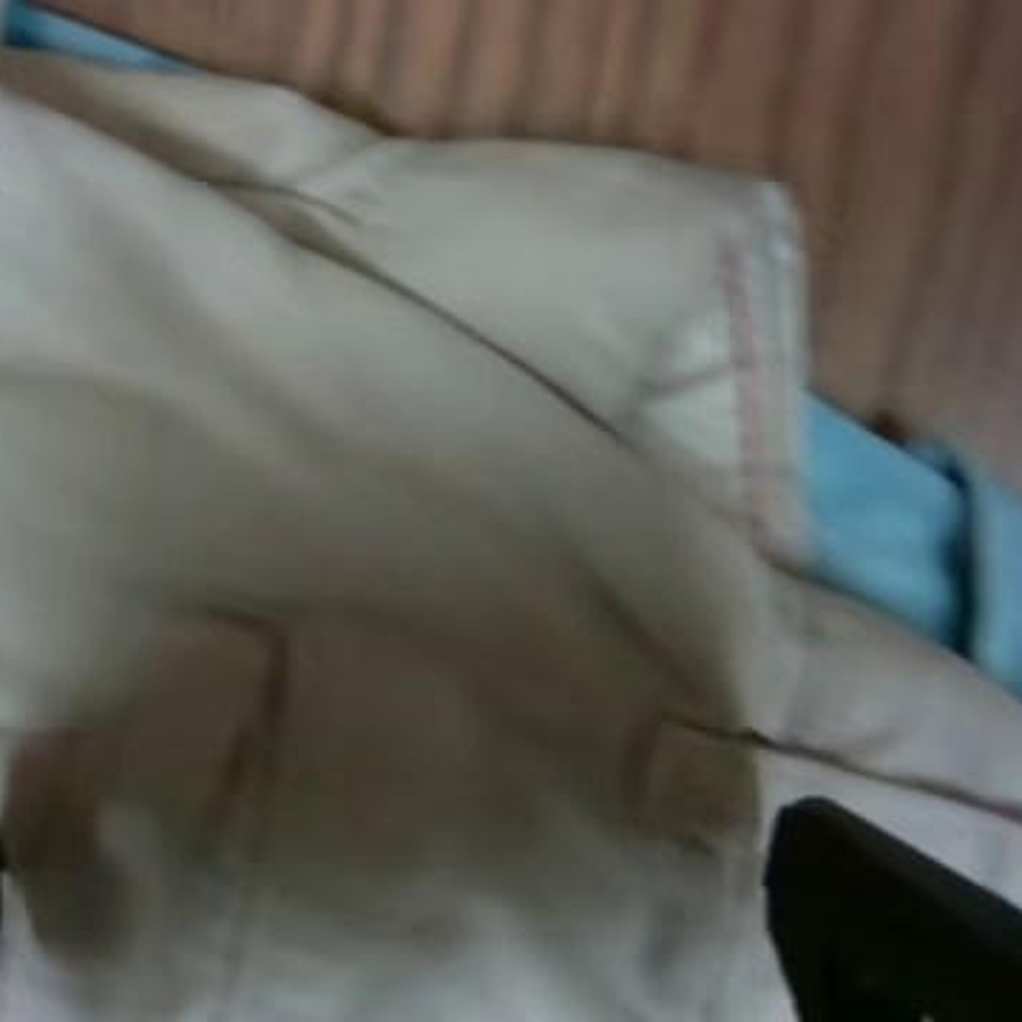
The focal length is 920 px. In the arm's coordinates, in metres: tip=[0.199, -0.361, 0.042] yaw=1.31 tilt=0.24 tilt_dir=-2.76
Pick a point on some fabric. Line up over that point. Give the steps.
Fabric: at (38, 501)
Going straight down, the gripper lands at: (396, 781)
Error right in the picture ≈ -0.044 m
Error up in the picture ≈ 0.031 m
Picture right, in the arm's axes = (cos(yaw), sin(yaw)) = (cos(1.31), sin(1.31)) = (0.258, 0.966)
Picture up, in the arm's axes = (-sin(yaw), cos(yaw)) = (-0.966, 0.258)
Move = error right × picture right + error up × picture up = -0.044 × (0.258, 0.966) + 0.031 × (-0.966, 0.258) = (-0.041, -0.035) m
Goal = tip + move = (0.199, -0.361) + (-0.041, -0.035) = (0.158, -0.396) m
Distance to move = √((-0.041)² + (-0.035)²) = 0.054 m
Already lined up (within 0.02 m)? 0.054 ≥ 0.02, so no
